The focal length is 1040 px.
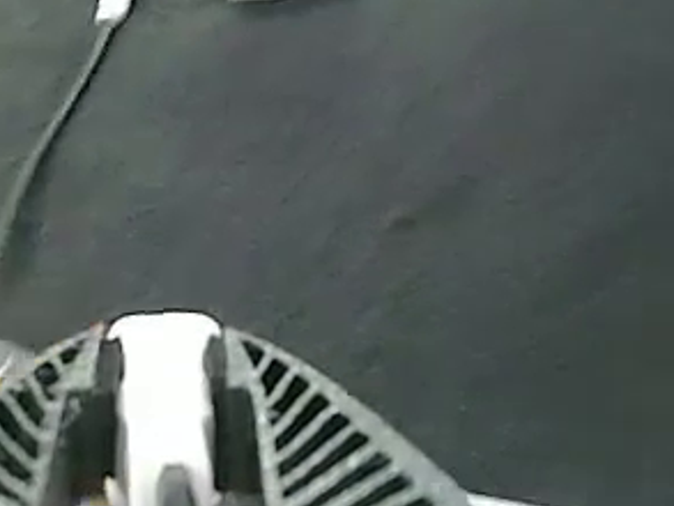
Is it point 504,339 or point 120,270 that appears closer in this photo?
point 504,339

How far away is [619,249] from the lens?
0.265 metres

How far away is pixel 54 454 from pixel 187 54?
0.267 m

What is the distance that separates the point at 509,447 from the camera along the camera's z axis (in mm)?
244

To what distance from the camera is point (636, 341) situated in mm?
250

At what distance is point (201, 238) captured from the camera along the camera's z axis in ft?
0.994

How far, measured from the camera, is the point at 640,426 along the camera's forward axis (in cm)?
23.9

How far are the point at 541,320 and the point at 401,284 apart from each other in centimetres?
3.7

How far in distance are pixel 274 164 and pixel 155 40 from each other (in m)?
0.085

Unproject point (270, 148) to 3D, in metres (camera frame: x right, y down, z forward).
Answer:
(-0.020, -0.032, 0.317)

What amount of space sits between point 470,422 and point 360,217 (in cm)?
6.9

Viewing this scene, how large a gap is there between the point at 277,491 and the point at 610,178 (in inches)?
7.79

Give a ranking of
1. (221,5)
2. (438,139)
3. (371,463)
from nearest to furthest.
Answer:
(371,463)
(438,139)
(221,5)

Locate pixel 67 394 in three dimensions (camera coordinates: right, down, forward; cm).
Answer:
(-2.9, 1.5, 11.3)

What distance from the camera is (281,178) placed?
0.308 meters

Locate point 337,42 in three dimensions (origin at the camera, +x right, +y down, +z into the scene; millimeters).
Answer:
(0, -68, 337)

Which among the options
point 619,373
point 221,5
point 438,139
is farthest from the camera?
point 221,5

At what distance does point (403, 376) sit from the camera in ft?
0.853

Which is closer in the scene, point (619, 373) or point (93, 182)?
point (619, 373)

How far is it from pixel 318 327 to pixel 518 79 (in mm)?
95

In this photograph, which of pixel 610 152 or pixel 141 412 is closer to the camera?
pixel 141 412

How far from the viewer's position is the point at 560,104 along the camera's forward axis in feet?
0.972

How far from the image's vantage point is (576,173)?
0.922ft
